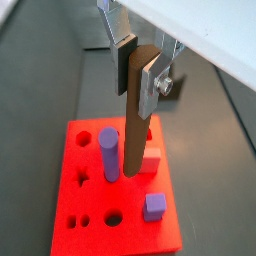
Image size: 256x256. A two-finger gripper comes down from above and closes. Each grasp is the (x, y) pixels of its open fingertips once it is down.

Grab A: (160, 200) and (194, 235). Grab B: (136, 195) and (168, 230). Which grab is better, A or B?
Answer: B

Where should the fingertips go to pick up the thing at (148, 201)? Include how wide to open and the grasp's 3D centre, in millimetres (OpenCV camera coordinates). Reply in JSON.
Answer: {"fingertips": [[151, 193], [155, 226]], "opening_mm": 45, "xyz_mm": [51, 109, 282]}

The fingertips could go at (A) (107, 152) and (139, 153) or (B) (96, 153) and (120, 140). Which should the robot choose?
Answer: B

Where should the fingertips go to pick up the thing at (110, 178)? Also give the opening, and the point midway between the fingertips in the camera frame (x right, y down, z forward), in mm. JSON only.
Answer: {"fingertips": [[94, 153], [124, 147]], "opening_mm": 54, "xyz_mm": [-27, 28, 279]}

